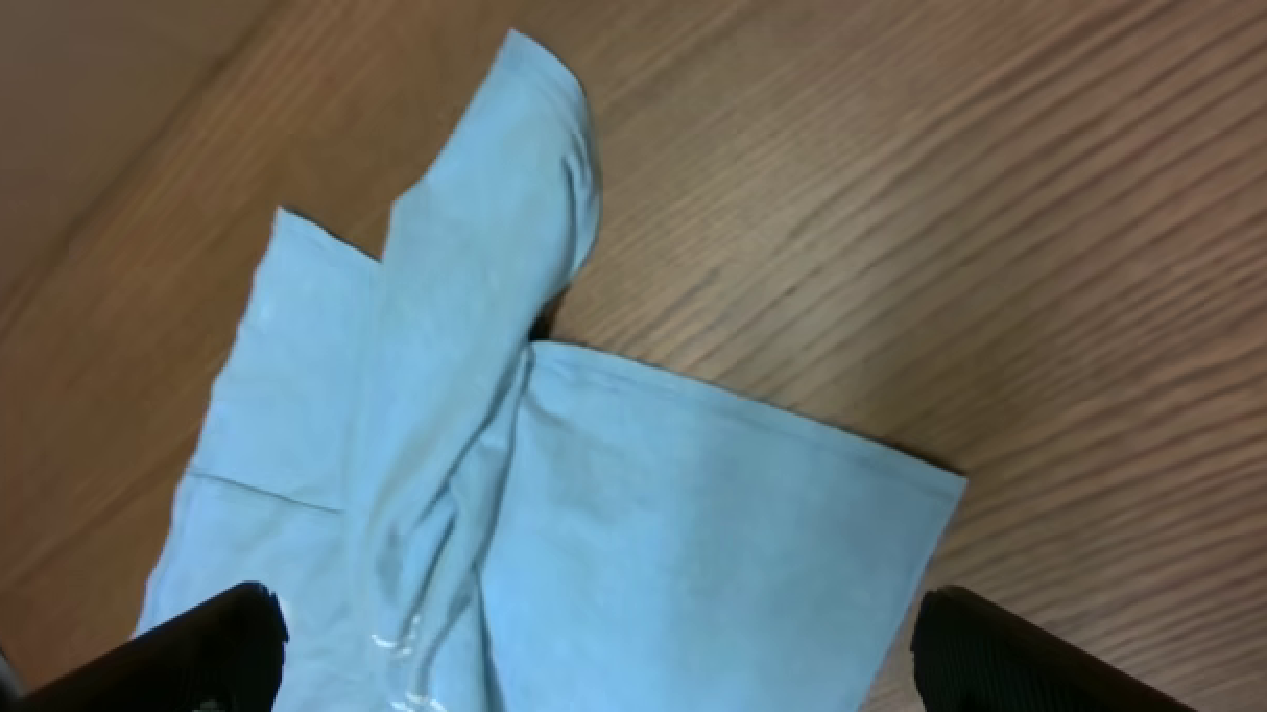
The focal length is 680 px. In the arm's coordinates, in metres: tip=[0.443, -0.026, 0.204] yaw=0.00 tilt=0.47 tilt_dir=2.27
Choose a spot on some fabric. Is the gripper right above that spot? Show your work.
Fabric: pixel (591, 560)
Going straight down, the gripper lands at: (750, 421)
Error right in the picture ≈ -0.073 m
Error up in the picture ≈ -0.071 m
Picture right, in the arm's axes = (cos(yaw), sin(yaw)) = (cos(0.00), sin(0.00)) = (1.000, 0.000)
Picture up, in the arm's axes = (-sin(yaw), cos(yaw)) = (0.000, 1.000)
Move = error right × picture right + error up × picture up = -0.073 × (1.000, 0.000) + (-0.071) × (0.000, 1.000) = (-0.073, -0.071) m
Goal = tip + move = (0.443, -0.026) + (-0.073, -0.071) = (0.370, -0.097) m
Length of the move = √((-0.073)² + (-0.071)²) = 0.102 m
Lined up (within 0.02 m)? 0.102 ≥ 0.02, so no
